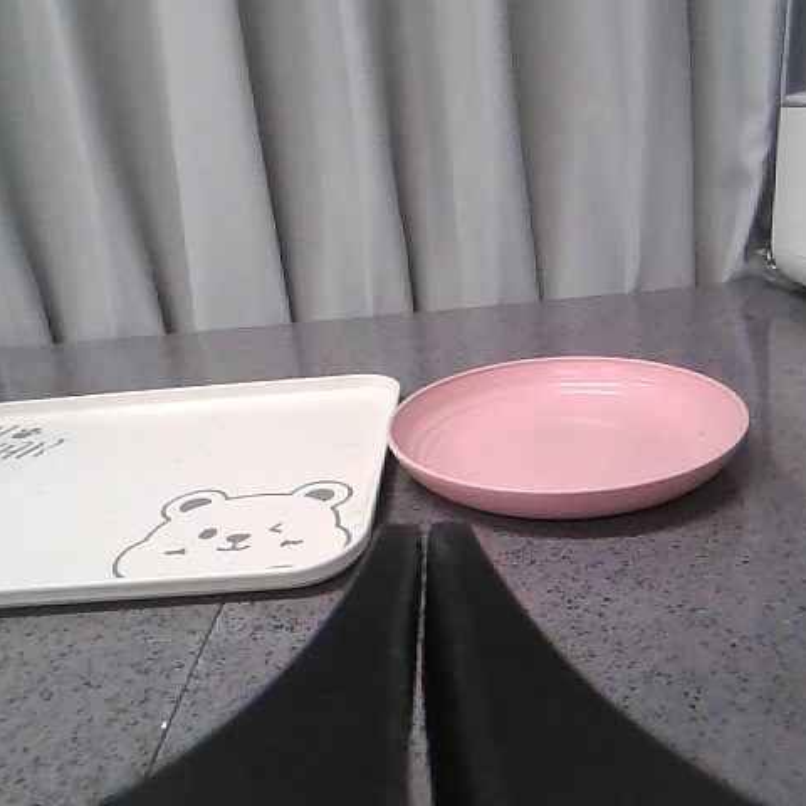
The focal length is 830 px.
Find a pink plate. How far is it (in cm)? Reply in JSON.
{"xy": [539, 437], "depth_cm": 49.4}
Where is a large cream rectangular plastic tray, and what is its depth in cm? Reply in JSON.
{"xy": [237, 486], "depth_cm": 47.7}
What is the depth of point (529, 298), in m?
0.850
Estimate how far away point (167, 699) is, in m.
0.316
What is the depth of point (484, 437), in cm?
50.0
